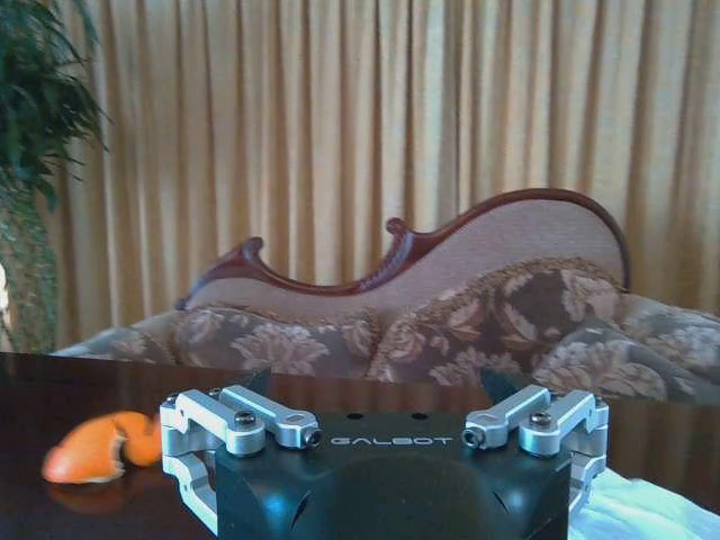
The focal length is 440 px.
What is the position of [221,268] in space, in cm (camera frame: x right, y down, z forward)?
(-53.6, -1.7, 175.4)

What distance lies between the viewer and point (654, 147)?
1.93m

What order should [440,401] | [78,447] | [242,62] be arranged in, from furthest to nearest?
[242,62], [440,401], [78,447]

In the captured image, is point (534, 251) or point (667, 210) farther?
point (667, 210)

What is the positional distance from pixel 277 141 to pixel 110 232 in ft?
3.50

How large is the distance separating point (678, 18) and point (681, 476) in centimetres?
227.8

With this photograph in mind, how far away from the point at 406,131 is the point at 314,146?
1.514 ft

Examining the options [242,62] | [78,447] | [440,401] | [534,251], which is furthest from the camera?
[242,62]

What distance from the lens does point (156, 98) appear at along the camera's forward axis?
229.3 centimetres

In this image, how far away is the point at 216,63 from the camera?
2217 mm

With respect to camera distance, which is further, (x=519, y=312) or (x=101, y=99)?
(x=101, y=99)

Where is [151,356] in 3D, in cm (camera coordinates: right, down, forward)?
(-66.1, 27.1, 141.8)

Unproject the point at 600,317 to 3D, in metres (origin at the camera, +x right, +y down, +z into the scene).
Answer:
(0.693, 0.129, 1.238)

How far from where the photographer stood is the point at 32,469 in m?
0.32

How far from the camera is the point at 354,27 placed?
2.08m

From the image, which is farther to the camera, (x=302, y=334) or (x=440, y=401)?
(x=302, y=334)

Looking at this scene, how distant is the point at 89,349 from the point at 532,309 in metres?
1.31

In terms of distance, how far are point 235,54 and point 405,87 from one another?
88.0 cm

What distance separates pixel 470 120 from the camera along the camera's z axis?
2045 millimetres

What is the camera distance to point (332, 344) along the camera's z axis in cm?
146.9

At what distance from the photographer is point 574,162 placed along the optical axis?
79.00 inches

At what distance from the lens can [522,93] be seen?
6.617 feet

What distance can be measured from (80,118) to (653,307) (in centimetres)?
233.3
